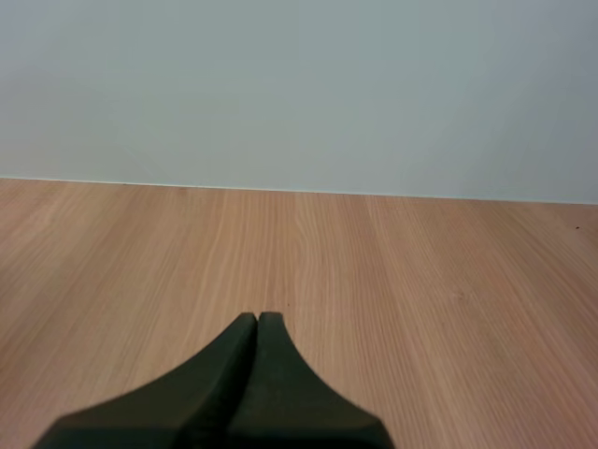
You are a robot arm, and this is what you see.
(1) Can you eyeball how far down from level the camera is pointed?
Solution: 36 deg.
